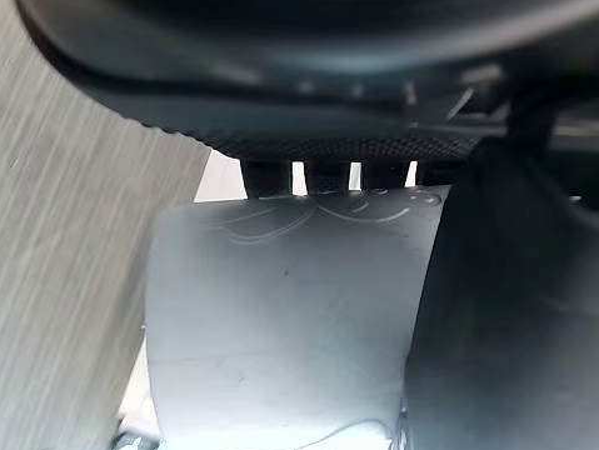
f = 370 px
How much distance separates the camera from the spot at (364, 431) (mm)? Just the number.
73
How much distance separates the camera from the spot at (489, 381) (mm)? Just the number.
50
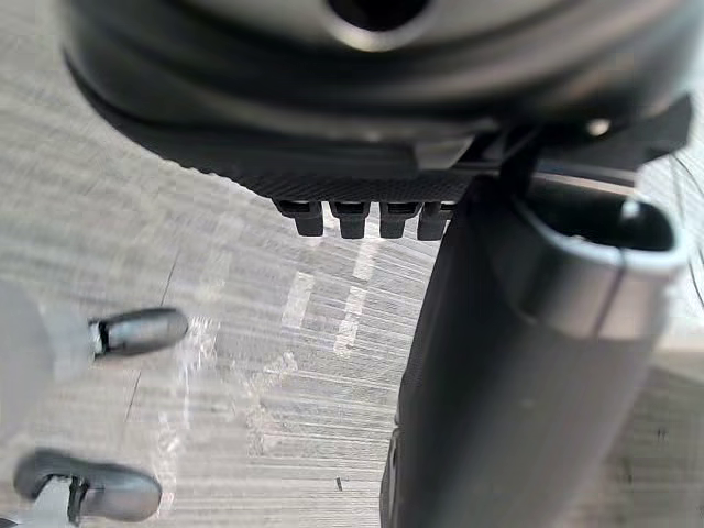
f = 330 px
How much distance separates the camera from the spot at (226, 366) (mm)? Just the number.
580
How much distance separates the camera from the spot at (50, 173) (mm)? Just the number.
480
